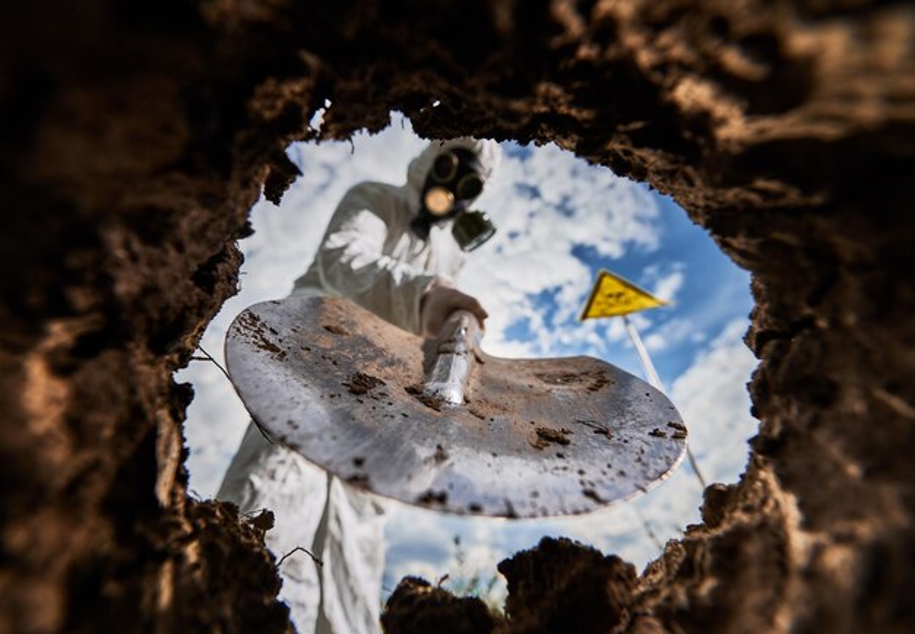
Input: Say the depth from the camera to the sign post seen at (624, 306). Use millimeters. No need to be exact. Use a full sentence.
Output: From the lens, the sign post seen at (624, 306) is about 1675 millimeters away.
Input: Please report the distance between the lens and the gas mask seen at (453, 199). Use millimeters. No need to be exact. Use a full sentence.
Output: The distance between the camera and the gas mask seen at (453, 199) comes out to 1362 millimeters.
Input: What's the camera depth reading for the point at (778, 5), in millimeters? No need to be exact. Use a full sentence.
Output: From the lens, the point at (778, 5) is about 249 millimeters away.
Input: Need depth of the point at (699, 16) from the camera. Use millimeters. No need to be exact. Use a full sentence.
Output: The z-distance from the camera to the point at (699, 16) is 266 millimeters.
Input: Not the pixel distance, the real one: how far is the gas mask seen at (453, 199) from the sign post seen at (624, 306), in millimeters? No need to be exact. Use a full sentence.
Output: Taking depth into account, the gas mask seen at (453, 199) and the sign post seen at (624, 306) are 698 millimeters apart.
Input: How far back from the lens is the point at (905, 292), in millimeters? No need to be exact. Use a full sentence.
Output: The distance from the camera to the point at (905, 292) is 264 millimeters.
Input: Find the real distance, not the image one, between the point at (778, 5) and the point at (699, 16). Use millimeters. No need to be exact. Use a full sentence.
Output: The vector from the point at (778, 5) to the point at (699, 16) has a length of 35 millimeters.
